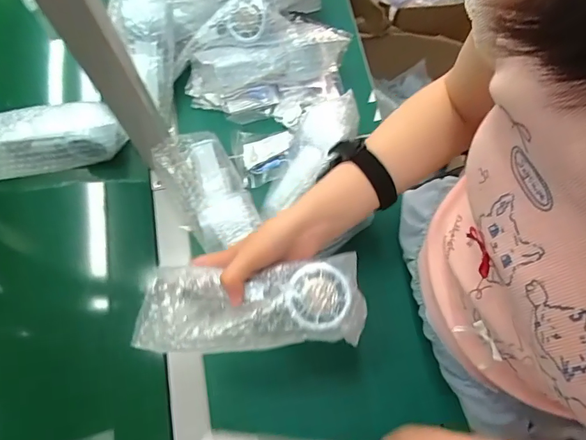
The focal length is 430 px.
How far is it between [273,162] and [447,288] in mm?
294

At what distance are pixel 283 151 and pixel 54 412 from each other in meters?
0.576

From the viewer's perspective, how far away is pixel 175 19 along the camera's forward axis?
63.8cm

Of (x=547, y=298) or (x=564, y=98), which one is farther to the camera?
(x=547, y=298)

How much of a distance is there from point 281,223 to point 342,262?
0.082m

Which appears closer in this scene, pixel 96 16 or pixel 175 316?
pixel 175 316

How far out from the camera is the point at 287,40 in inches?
23.15

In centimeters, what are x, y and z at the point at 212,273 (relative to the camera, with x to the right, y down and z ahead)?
(-7.2, 4.8, 38.5)

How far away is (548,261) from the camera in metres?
0.223

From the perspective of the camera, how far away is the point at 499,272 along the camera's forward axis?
25.4cm

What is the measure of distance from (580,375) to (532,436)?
0.244 metres

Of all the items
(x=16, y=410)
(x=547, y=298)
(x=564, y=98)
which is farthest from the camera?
(x=16, y=410)

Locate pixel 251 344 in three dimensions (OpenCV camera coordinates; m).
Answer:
(-0.034, 0.103, 0.352)

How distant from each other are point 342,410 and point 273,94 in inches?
17.52

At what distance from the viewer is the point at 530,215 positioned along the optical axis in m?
0.231

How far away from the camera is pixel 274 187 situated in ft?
1.840

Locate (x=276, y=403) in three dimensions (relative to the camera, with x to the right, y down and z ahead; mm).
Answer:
(-22, 240, 551)

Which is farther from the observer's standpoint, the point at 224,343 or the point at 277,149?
the point at 277,149

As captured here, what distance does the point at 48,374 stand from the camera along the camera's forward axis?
0.732m

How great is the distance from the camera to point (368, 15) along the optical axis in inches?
45.77

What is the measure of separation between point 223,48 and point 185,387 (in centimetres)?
43.6

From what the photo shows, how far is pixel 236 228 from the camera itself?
497mm

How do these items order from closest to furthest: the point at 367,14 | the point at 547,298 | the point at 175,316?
the point at 547,298
the point at 175,316
the point at 367,14
